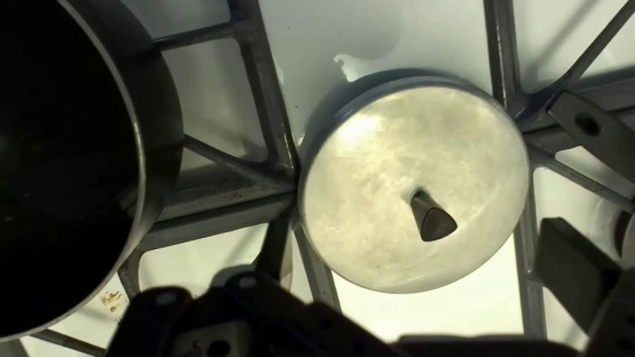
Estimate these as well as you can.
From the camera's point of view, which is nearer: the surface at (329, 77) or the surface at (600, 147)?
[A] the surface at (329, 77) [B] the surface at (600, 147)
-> [B] the surface at (600, 147)
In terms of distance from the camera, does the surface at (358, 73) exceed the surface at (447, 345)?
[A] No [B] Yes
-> [B] Yes
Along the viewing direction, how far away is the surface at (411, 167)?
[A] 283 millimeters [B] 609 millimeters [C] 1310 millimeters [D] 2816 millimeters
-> [A] 283 millimeters
